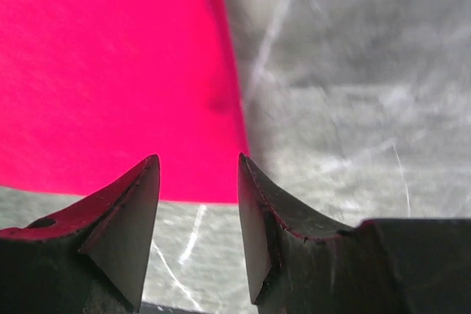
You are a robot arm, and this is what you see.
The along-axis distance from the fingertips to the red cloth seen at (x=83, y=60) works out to 56 millimeters.
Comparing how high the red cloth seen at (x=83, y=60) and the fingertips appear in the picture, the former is higher.
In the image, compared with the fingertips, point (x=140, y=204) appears lower.
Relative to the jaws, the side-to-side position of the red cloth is 62 millimeters to the left.
